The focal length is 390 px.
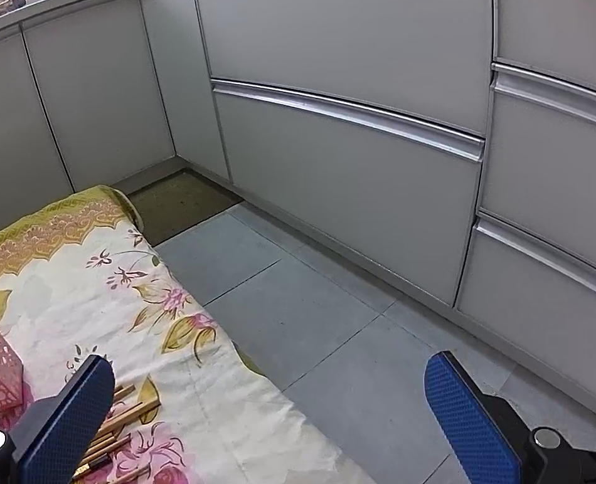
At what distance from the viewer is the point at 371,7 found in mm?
500

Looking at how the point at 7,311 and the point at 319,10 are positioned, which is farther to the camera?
the point at 319,10

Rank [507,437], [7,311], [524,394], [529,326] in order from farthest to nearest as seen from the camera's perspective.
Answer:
1. [524,394]
2. [529,326]
3. [7,311]
4. [507,437]

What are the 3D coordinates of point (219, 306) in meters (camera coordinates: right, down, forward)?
(-0.177, 0.146, 0.858)

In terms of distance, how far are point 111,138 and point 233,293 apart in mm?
741

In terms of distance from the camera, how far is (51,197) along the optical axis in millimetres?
1112

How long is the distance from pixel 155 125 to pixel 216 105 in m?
0.410

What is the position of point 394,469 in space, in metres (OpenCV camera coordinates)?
(0.161, 0.359, 0.526)

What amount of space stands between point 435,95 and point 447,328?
0.467 meters

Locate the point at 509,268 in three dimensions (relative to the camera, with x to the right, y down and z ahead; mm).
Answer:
(327, 38, 534)

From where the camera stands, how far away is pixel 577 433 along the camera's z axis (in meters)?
0.497

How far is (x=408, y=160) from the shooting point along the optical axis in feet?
1.971

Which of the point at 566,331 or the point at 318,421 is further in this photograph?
the point at 318,421

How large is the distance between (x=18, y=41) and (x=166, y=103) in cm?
57.3

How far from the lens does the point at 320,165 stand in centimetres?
78.2

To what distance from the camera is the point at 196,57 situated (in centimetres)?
94.0

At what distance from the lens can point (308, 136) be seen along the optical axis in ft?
2.507

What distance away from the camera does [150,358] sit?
35.8 cm

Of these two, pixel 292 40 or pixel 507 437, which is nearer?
pixel 507 437

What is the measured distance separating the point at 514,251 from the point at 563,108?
0.229 m

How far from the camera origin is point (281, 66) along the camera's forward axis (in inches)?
28.31

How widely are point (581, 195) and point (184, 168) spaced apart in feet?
4.431

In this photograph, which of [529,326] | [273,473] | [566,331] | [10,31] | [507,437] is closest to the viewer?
[507,437]
